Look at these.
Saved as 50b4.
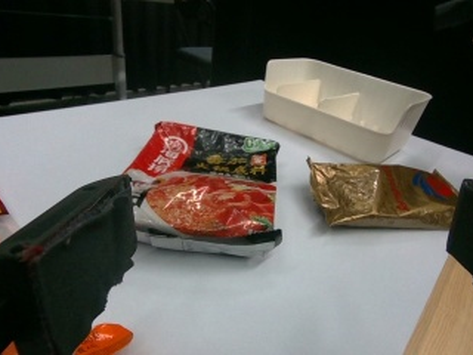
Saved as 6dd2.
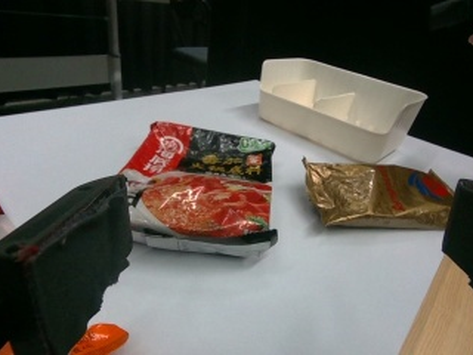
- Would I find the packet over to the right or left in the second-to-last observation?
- Right
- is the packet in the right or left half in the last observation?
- Right
